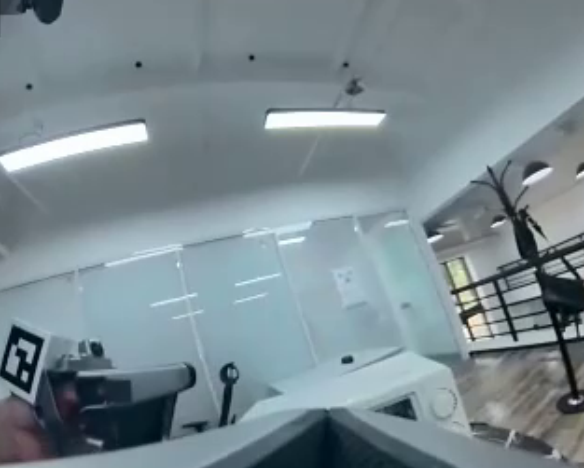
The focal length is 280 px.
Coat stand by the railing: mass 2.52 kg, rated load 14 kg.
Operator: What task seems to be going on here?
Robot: Possibly using a gripper near a white appliance
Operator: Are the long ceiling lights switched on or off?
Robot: The long ceiling lights are switched on.
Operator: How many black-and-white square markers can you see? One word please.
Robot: One
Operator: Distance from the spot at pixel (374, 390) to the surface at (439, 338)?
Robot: approx. 347 centimeters
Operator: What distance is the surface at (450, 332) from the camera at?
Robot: approx. 323 centimeters
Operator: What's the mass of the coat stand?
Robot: 2.52 kg
